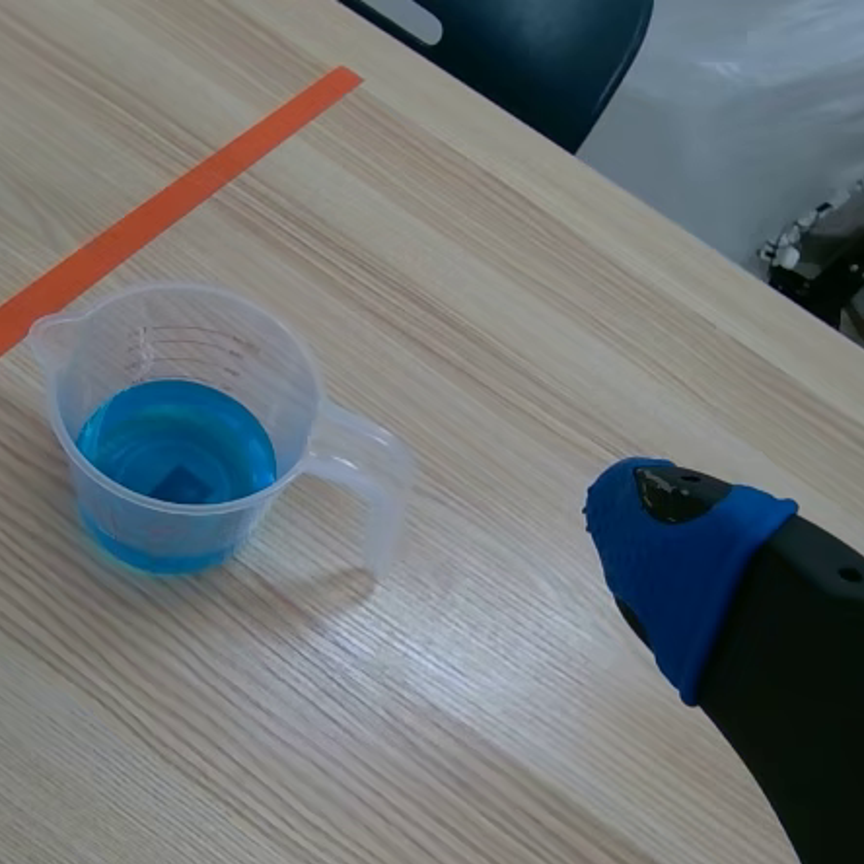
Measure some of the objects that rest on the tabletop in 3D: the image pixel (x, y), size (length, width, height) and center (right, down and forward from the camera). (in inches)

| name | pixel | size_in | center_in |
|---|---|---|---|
| clear plastic measuring cup | [170, 333] | [6.0, 3.6, 3.4] | [-2.9, 0.2, 12.0] |

